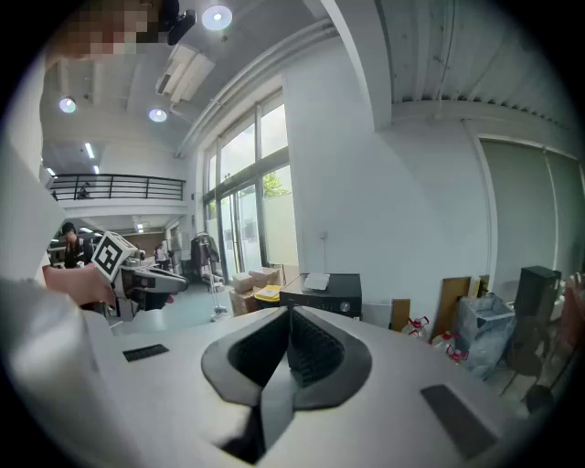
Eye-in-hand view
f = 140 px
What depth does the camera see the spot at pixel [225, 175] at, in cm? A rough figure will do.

316 centimeters

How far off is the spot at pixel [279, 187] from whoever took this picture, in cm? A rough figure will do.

238 centimeters

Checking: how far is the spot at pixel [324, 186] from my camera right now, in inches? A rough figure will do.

64 inches

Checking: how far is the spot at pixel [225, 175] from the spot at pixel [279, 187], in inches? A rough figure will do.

71 inches

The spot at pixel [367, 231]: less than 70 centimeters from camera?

no

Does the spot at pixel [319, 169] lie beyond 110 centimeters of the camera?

yes

